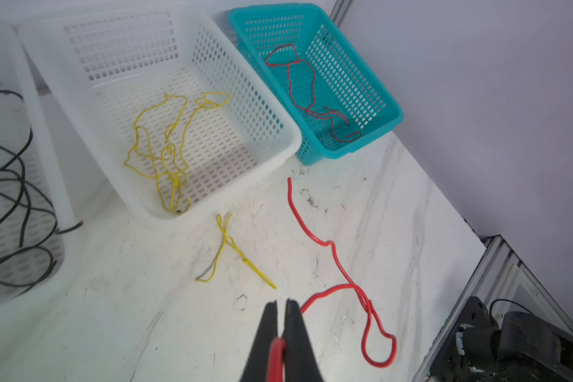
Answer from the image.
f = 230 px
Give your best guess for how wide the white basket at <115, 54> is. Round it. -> Close to 27 cm.
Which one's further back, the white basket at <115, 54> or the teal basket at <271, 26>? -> the teal basket
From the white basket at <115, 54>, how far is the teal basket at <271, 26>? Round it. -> My estimate is 32 cm.
